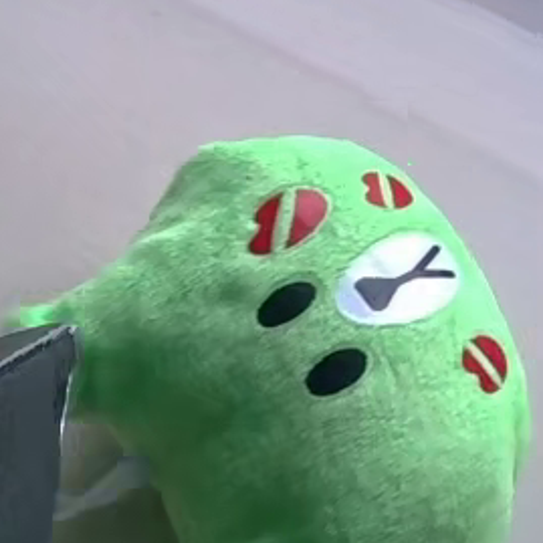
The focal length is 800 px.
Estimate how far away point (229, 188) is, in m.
0.150
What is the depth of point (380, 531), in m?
0.123
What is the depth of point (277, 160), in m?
0.152
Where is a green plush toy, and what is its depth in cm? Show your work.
Location: (299, 348)
Endpoints: (142, 457), (500, 314)
Size in the image = √((500 − 142)² + (457 − 314)²) = 386 px
Physical size ≈ 7.0 cm
Distance from the camera = focal length × physical size / size in the image = 800 × 7.0 / 386 = 14.5 cm
